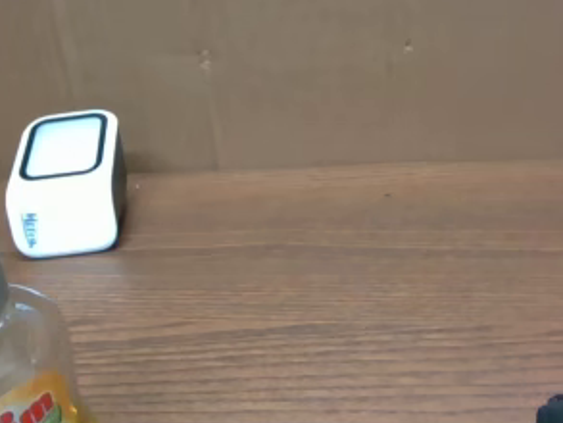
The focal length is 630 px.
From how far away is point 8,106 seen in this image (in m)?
0.651

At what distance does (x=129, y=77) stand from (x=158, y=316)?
28.7cm

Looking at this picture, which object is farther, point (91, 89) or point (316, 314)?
point (91, 89)

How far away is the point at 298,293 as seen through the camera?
1.461 ft

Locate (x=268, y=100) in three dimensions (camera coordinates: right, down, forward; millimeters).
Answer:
(-14, -108, 610)

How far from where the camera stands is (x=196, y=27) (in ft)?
1.919

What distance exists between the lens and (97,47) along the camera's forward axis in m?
0.607

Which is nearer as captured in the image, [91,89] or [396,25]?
[396,25]

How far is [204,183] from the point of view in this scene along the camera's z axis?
0.626m

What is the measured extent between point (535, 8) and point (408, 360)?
1.115ft

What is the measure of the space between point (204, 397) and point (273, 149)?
32.4 cm

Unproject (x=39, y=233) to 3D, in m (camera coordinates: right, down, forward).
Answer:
(-0.202, 0.018, 0.506)

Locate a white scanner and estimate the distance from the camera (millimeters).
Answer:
(66,185), 501 millimeters

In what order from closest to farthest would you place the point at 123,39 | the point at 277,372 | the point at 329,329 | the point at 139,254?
1. the point at 277,372
2. the point at 329,329
3. the point at 139,254
4. the point at 123,39

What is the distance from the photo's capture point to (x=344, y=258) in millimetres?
479

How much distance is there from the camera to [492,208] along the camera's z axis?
1.740ft

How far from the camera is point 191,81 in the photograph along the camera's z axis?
61.2cm

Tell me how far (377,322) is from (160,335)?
0.470 feet
